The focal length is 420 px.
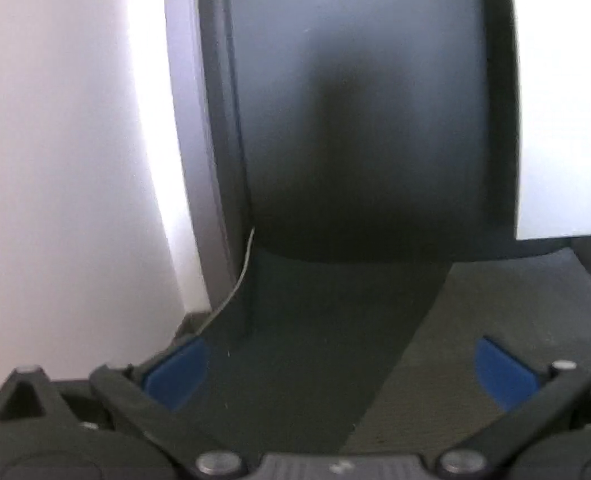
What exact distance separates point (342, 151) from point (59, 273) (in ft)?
2.23

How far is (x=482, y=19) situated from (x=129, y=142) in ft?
2.65

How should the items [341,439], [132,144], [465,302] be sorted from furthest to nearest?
[465,302]
[132,144]
[341,439]

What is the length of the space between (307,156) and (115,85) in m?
0.48

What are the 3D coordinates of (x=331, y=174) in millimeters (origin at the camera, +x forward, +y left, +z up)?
(992, -85, 154)

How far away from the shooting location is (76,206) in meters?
0.55

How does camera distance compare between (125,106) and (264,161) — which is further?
(264,161)

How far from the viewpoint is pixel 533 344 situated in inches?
28.03

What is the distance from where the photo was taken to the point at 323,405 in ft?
2.16

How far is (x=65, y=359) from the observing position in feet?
1.61

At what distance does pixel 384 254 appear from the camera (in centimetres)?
104.2

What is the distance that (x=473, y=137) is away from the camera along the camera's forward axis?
908 millimetres

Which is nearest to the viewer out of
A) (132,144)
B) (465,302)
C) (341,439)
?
(341,439)

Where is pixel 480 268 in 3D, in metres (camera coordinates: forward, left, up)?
(1.024, -0.479, -0.075)

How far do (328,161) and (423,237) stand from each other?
30.0 cm

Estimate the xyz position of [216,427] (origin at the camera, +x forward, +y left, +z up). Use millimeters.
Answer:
(629, 134, -301)

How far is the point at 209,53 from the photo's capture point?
2.701ft

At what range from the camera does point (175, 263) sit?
0.86m

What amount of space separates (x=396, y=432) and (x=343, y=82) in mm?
736

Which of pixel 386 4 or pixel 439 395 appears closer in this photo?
pixel 439 395

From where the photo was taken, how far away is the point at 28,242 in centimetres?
44.9

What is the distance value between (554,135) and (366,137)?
0.43m

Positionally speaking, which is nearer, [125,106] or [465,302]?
[125,106]
